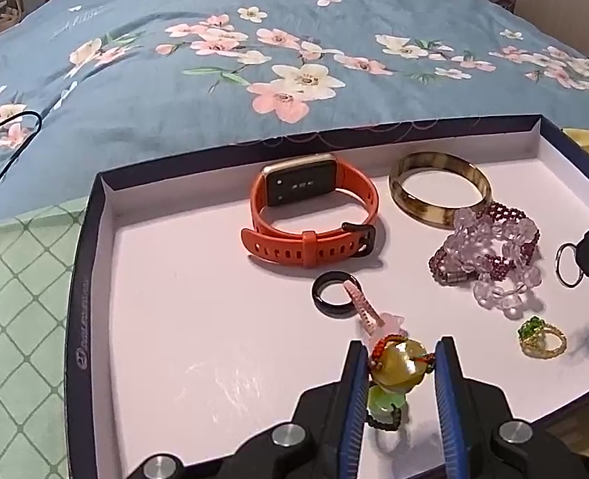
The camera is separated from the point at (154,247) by 22.3 cm.
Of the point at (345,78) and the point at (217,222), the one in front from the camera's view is the point at (217,222).
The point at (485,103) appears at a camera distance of 51.3 cm.
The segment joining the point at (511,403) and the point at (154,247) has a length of 18.9 cm.
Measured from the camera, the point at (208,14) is 70.5 cm away.
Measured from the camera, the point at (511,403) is 14.8 cm away.
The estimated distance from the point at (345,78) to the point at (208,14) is 35.1 cm.
